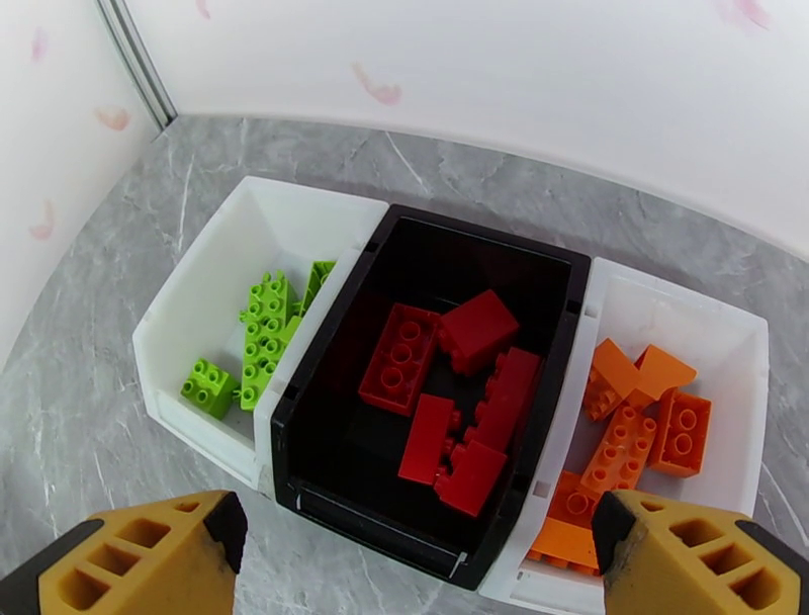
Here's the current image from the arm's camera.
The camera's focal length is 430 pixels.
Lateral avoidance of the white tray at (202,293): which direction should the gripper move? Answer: right
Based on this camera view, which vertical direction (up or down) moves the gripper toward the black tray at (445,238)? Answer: up
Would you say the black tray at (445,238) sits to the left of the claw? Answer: nope
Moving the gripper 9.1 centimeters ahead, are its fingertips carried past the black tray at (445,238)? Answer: nope
